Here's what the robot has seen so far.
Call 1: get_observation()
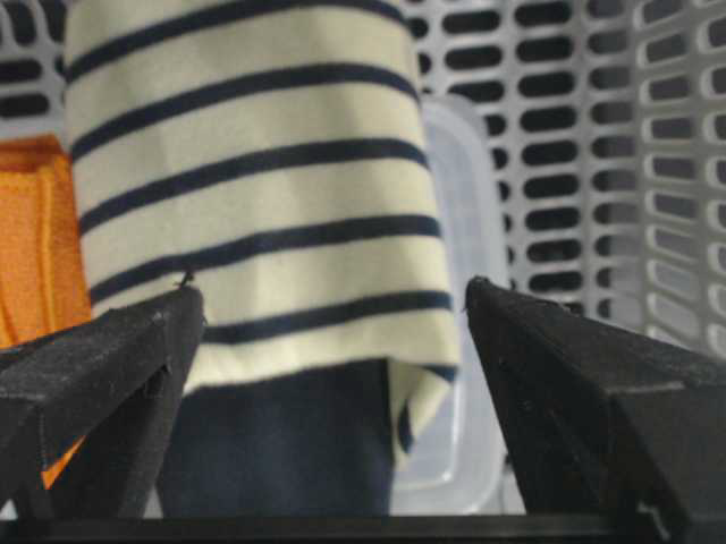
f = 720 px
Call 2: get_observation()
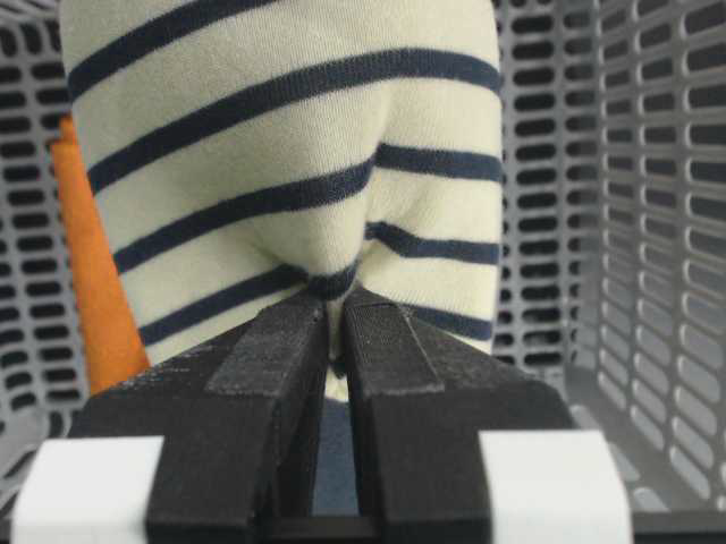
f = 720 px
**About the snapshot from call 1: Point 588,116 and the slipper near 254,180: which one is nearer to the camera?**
The slipper near 254,180

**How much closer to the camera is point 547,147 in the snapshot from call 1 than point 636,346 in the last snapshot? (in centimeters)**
6.8 centimeters

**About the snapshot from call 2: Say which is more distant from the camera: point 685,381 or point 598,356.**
Point 598,356

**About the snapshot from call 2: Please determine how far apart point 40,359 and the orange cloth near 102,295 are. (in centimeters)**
Approximately 15.9 centimeters

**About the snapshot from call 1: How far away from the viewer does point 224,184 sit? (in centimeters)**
Approximately 22.7 centimeters

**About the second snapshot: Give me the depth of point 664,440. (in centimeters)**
Approximately 36.5 centimeters

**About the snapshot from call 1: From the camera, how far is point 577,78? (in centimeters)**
Approximately 30.3 centimeters

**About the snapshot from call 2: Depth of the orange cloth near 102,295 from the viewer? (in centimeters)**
Approximately 33.8 centimeters

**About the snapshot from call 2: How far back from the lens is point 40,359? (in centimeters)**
Approximately 46.4 centimeters

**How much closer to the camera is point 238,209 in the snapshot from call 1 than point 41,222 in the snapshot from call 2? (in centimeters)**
22.8 centimeters

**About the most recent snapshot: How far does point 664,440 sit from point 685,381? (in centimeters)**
Approximately 3.9 centimeters

